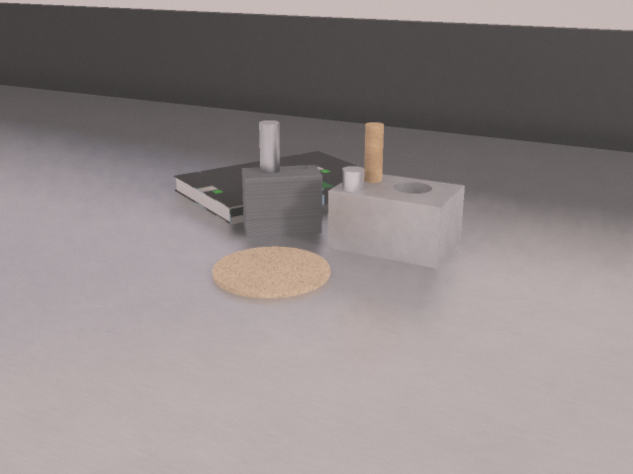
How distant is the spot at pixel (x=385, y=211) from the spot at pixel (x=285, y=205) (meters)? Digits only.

0.11

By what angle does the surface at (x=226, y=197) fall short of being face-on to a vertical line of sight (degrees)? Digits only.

1

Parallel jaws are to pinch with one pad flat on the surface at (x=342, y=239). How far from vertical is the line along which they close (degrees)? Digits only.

90

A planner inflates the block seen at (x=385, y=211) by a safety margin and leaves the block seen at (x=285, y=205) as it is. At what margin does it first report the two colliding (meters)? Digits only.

0.02

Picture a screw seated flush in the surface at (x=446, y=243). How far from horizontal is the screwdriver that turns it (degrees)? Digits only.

0

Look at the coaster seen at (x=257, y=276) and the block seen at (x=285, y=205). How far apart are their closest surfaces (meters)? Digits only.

0.04

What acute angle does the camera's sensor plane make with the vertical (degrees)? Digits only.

21

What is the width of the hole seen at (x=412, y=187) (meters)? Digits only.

0.04

